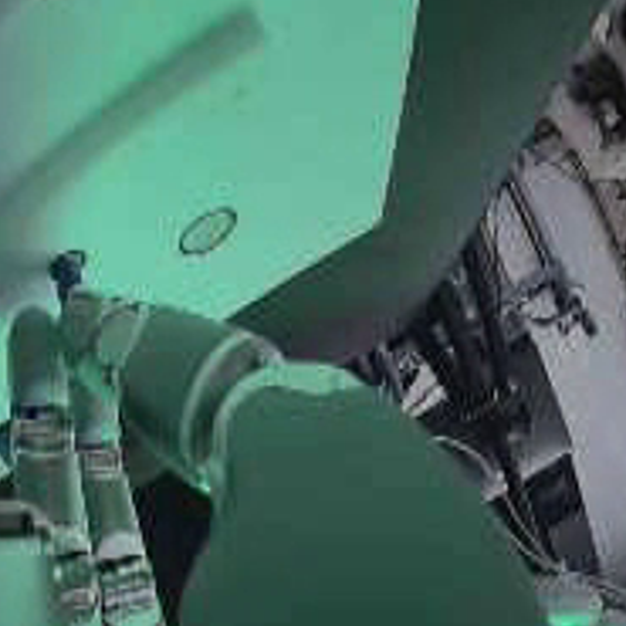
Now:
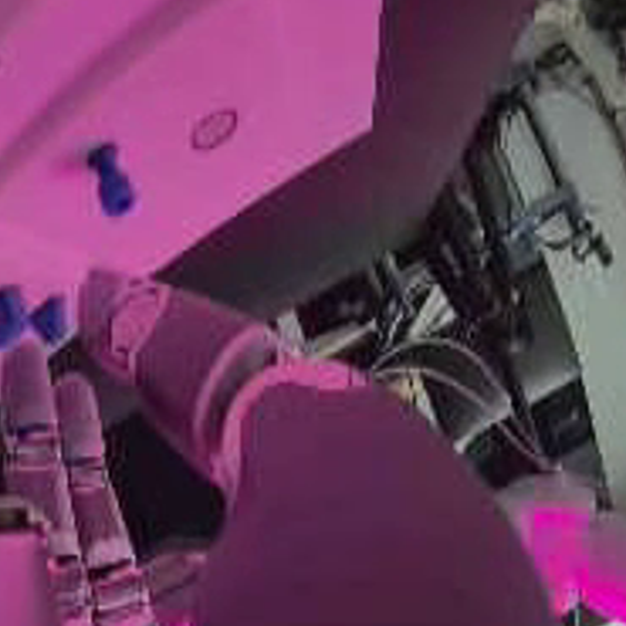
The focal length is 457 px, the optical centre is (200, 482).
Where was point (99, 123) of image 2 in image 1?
[65, 225]
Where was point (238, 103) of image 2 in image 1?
[237, 200]
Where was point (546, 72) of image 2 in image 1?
[530, 149]
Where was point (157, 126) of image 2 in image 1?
[138, 228]
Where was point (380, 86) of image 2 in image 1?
[393, 178]
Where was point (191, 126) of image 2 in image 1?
[180, 228]
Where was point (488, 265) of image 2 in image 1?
[481, 348]
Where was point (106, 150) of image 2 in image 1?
[74, 258]
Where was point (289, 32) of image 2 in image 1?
[299, 116]
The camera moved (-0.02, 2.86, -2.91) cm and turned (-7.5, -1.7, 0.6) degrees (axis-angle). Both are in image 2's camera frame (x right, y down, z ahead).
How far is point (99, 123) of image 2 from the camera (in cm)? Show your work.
In image 1: (65, 225)
Lens distortion: too large to triangulate
Depth by eye ≈ 13.6 cm
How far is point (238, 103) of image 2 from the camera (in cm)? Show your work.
In image 1: (237, 200)
Lens distortion: too large to triangulate
Depth by eye ≈ 16.5 cm
